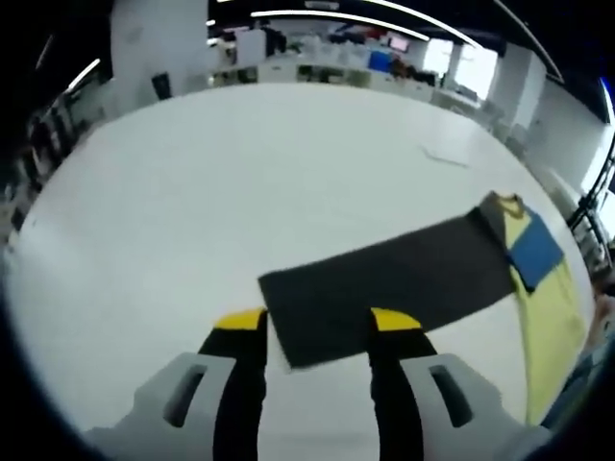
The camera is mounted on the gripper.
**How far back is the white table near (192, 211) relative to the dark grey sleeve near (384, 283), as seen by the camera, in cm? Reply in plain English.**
How much farther the white table near (192, 211) is than the dark grey sleeve near (384, 283) from the camera: 4.1 cm.

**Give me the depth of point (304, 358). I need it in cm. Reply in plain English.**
From the lens, point (304, 358) is about 13.1 cm away.

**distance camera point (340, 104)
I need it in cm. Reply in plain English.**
Measured from the camera, point (340, 104) is 52.5 cm away.

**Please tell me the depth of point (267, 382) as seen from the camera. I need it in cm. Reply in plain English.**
The depth of point (267, 382) is 11.6 cm.

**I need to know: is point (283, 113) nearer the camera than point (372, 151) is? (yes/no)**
no

